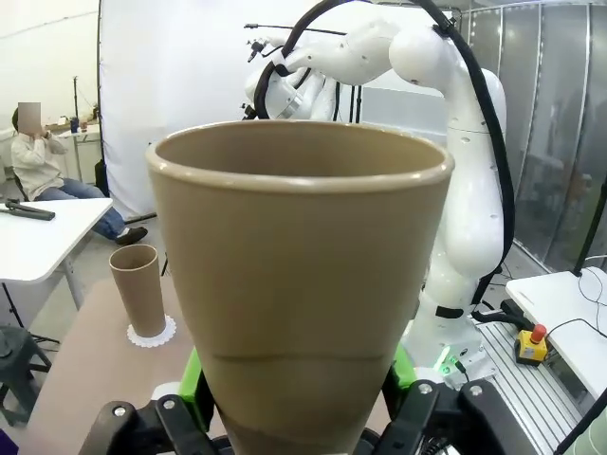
Operator: Give the depth of point (533,134) relative to the camera.
Robot: 8.8 feet
Operator: As seen in the photo, which lies farther from the camera: point (331,336) or point (533,44)?
Robot: point (533,44)
Operator: Hey, which is nearer the camera, point (543,247) or point (380,136)?
Robot: point (380,136)
Operator: Give the depth of point (408,28) relative to the camera.
Robot: 1.5 feet
Operator: Camera-to-point (40,75) range?
Robot: 11.1 feet
Operator: If you stretched a string from point (40,75) straight to point (533,44), how long would it be?
Robot: 19.3 feet
